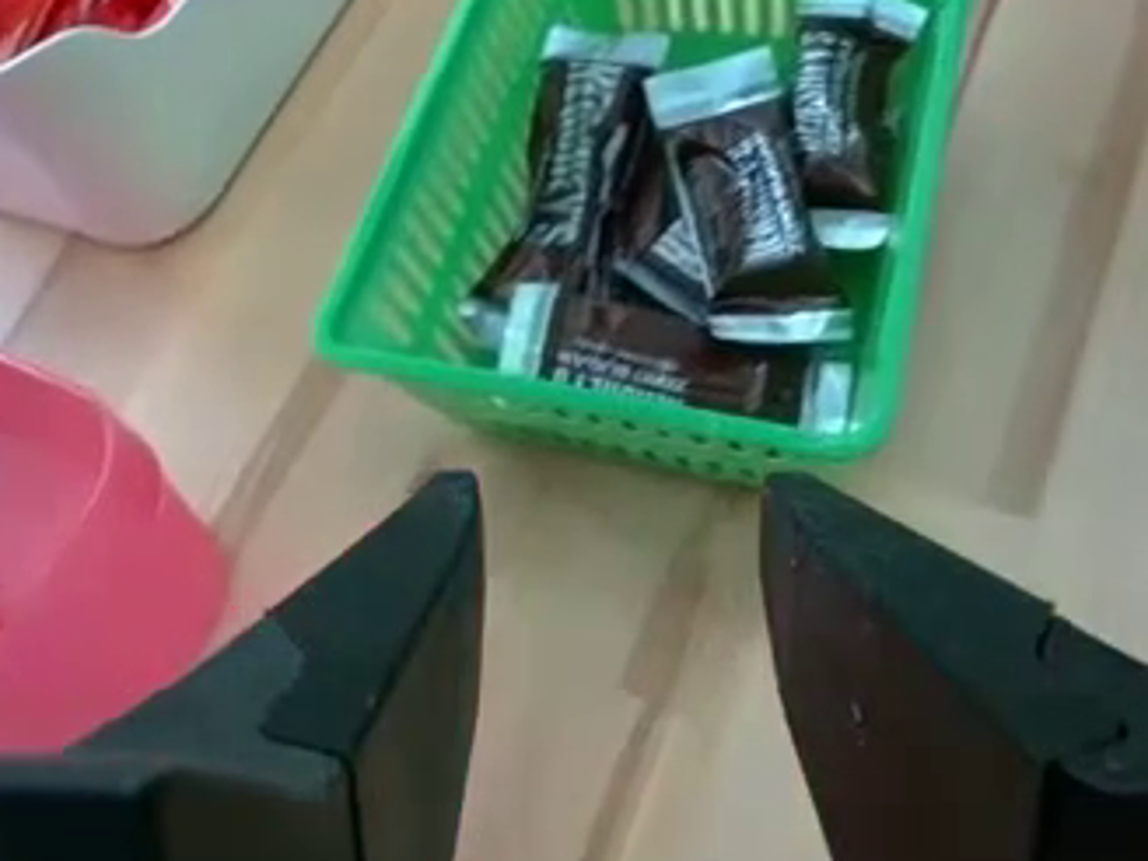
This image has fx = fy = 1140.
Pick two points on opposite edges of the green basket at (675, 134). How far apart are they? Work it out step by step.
Physical size ≈ 11.2 cm
Endpoints: (423, 89), (936, 182)
Apparent size = sqrt((936 - 423)^2 + (182 - 89)^2) = 521 px
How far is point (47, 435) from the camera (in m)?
0.28
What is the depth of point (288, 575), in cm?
26.6
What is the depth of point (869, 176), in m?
0.26
